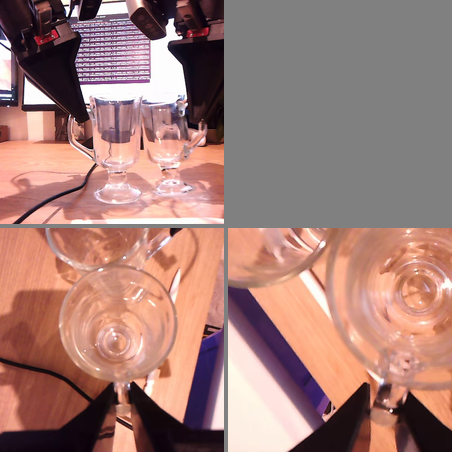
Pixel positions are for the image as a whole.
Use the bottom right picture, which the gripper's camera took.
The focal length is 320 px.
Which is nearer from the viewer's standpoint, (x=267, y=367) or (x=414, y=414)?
(x=414, y=414)

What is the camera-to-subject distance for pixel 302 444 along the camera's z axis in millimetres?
88

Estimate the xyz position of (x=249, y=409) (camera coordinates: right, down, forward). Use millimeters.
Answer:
(-72, 55, 274)

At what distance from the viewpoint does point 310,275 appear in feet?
0.751

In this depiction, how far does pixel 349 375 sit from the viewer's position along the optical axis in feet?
0.795

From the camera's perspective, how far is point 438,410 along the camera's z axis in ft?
0.759

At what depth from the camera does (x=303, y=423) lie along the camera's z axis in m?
0.267

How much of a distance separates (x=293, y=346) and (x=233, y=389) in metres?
0.065

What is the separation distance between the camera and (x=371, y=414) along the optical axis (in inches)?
4.46

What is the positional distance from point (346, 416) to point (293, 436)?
18.1 centimetres

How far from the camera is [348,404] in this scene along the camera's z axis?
0.111 meters

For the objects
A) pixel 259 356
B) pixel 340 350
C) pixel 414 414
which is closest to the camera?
pixel 414 414

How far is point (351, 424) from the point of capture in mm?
97

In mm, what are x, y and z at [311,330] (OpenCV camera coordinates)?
(-21, -7, 241)

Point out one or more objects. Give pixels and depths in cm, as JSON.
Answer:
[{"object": "white pen", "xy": [314, 284], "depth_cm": 23.0}]

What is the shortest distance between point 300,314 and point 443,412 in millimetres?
126

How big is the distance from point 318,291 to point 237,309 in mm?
74
